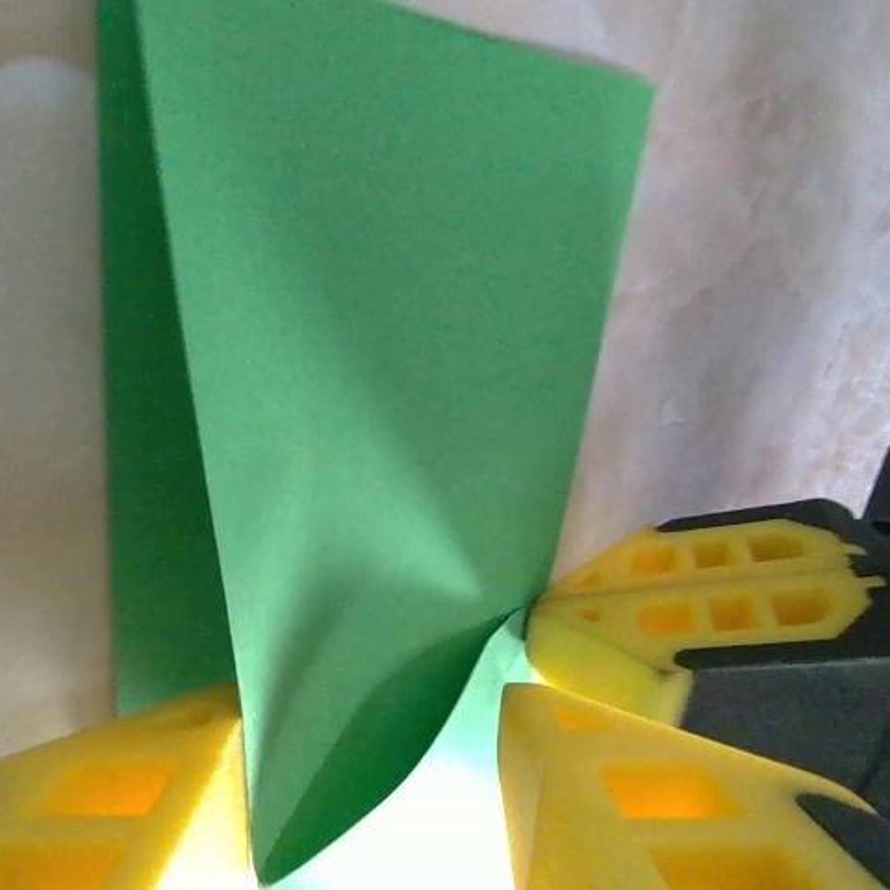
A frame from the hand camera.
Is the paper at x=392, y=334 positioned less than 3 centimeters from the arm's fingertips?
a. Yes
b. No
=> b
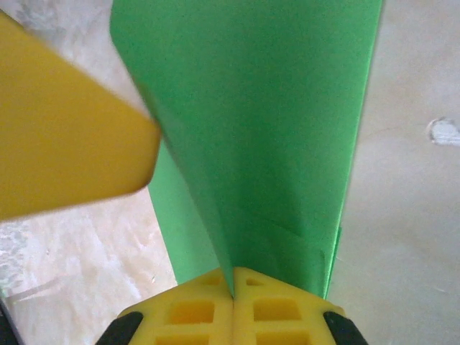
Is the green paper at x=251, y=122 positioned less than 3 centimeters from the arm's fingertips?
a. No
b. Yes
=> a
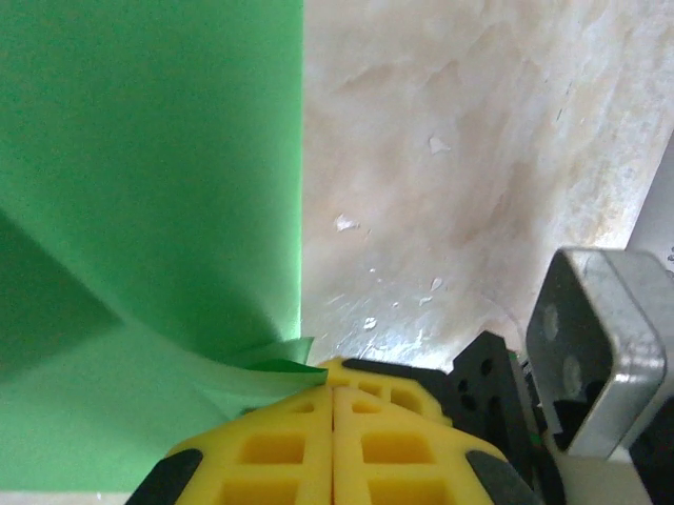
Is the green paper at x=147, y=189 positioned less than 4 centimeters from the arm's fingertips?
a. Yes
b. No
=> b
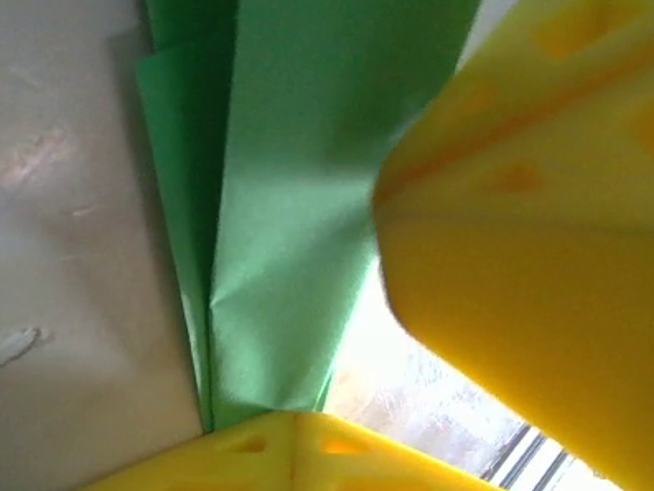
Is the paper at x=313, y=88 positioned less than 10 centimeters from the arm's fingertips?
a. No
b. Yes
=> b
